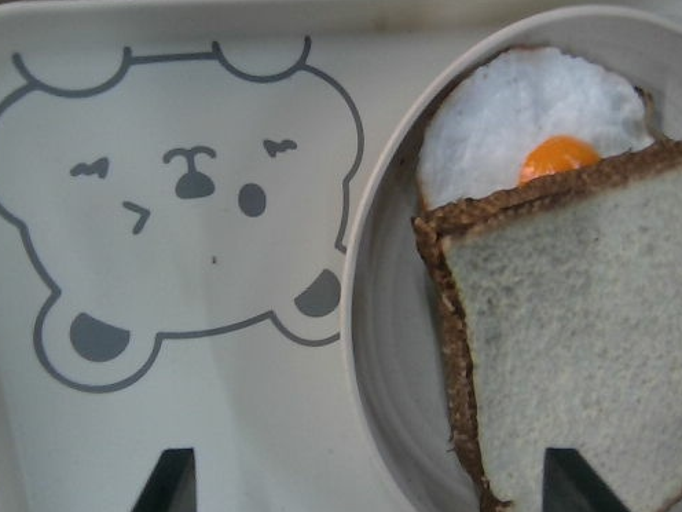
How much is the distance from the point at (358, 293) to the point at (344, 460), in mm? Answer: 59
How much is the distance from the point at (65, 167) to the point at (88, 310), in mm? Answer: 42
How much is the distance from the point at (607, 136) to the point at (465, 105), in mm? Answer: 52
Give me the depth of the point at (88, 310). Report lengths in mm. Answer: 187
What depth does the camera see the point at (607, 136) at, in mm? Answer: 216
